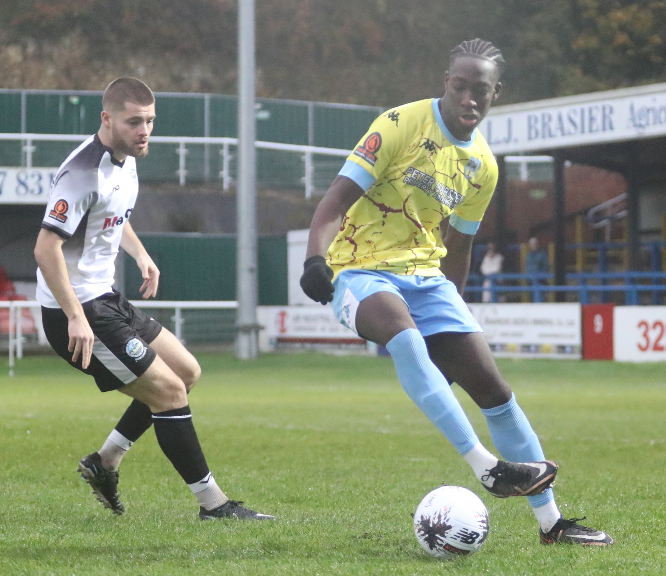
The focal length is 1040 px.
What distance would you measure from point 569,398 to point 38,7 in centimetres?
3320

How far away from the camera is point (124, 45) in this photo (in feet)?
139

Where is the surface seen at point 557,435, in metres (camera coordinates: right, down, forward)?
(1.95, 1.28, 9.05)

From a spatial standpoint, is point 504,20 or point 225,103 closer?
point 225,103

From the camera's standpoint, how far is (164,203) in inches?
1017

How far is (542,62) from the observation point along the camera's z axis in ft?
141

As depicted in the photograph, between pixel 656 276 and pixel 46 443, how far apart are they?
14.8 meters

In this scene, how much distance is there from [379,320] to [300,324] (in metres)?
17.3

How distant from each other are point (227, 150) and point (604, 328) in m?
10.5

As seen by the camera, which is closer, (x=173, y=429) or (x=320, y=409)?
(x=173, y=429)

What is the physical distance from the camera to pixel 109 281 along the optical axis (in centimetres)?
509

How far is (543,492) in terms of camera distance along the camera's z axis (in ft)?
14.2

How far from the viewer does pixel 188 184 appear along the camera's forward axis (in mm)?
25656

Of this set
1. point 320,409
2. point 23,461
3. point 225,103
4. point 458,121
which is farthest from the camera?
point 225,103

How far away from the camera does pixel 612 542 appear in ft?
14.7

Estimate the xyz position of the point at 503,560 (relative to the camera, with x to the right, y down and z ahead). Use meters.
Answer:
(0.68, 1.08, 4.14)

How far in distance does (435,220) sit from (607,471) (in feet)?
10.1

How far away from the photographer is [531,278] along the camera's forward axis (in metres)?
22.9

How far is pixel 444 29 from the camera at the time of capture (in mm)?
46094

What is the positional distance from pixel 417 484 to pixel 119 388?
2.20 meters

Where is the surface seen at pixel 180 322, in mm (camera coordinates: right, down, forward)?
(-3026, 691, 20703)

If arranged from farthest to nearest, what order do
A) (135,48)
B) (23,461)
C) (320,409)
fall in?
(135,48) > (320,409) > (23,461)

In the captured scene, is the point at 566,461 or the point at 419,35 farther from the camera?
the point at 419,35
